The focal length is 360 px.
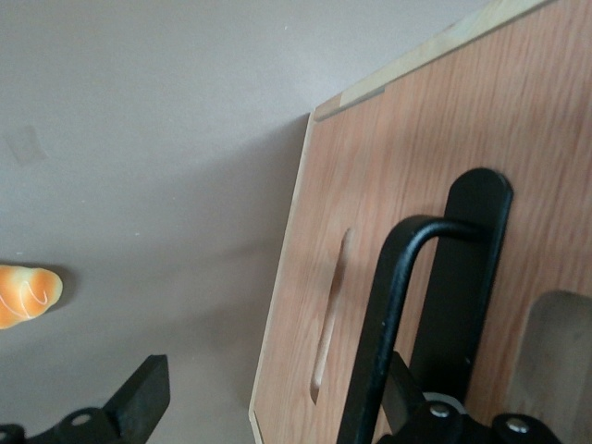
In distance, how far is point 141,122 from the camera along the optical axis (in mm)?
325

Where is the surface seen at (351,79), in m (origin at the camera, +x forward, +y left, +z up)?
(0.379, -0.056, 0.157)

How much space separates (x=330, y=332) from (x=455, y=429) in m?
0.14

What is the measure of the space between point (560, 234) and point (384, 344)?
0.06 metres

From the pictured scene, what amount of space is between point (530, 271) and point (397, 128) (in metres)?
0.12

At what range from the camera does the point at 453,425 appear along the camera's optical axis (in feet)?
0.32

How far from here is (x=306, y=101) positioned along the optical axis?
0.37 m

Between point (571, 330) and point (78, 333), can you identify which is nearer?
point (571, 330)

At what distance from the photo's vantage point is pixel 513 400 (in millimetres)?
109

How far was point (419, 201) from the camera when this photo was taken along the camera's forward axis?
0.559 ft

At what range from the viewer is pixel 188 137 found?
13.36 inches

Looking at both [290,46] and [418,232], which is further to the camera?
[290,46]

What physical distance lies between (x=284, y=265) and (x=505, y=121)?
0.26 metres

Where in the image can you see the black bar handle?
(388, 324)

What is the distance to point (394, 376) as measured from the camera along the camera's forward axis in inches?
5.06

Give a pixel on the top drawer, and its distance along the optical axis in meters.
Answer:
(444, 185), 0.155 meters

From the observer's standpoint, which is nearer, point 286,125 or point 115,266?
point 115,266

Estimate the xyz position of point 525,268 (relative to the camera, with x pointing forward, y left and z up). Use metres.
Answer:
(0.112, -0.071, -0.013)

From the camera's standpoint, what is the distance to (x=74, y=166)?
0.31 m
